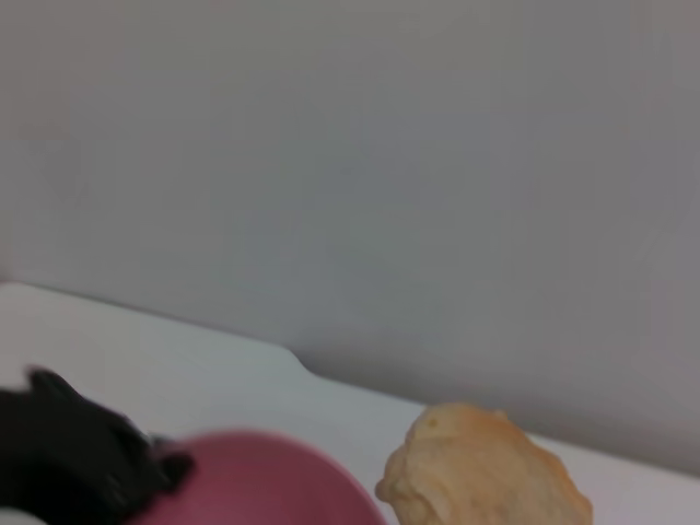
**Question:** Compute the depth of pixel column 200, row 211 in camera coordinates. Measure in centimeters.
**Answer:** 51.0 cm.

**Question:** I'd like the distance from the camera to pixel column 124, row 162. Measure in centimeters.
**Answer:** 50.8 cm.

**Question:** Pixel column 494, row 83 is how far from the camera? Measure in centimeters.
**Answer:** 36.4 cm.

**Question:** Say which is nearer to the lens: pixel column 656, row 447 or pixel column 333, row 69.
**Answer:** Pixel column 333, row 69.

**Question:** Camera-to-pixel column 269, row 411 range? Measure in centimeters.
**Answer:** 49.3 cm.

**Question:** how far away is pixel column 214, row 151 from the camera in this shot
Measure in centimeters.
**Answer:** 47.0 cm.

